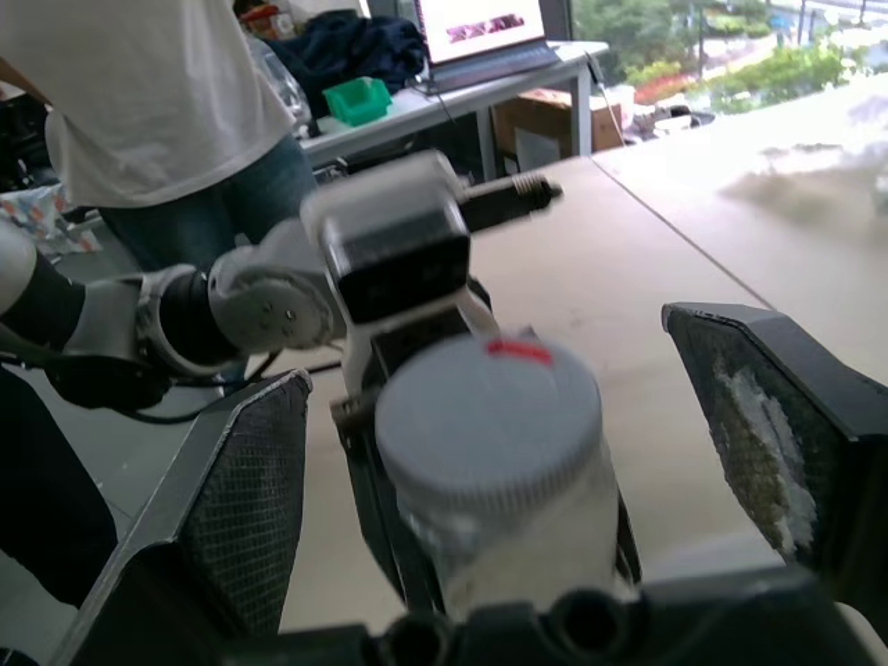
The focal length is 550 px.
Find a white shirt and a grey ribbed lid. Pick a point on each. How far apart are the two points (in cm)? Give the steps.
White shirt: pixel (164, 110), depth ≈ 95.5 cm
Grey ribbed lid: pixel (486, 429), depth ≈ 10.1 cm
Offset across the image ≈ 64.4 cm
Depth offset = 95.5 - 10.1 = 85.4 cm
Total distance = √(offset across the image² + depth offset²) = √(64.4² + 85.4²) = 107.0 cm
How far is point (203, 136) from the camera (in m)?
0.988
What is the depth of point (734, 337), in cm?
7.8
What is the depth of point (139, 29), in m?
0.906
